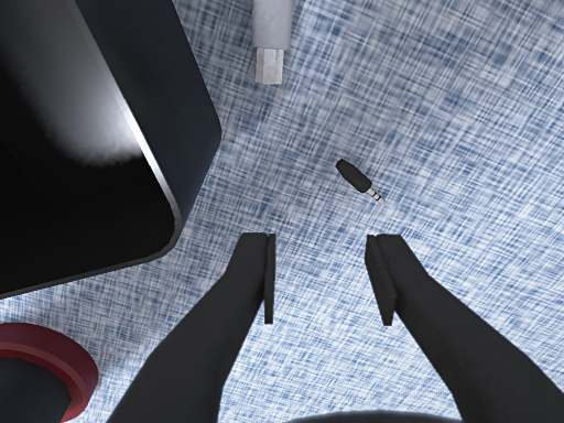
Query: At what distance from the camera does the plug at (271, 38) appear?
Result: 0.165m.
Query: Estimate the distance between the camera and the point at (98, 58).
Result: 0.102m.
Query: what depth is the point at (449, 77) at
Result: 0.185m.
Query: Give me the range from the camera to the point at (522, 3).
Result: 0.169m.
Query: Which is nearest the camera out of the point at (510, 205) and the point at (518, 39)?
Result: The point at (518, 39).
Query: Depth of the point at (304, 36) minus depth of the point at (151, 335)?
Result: -0.097m.
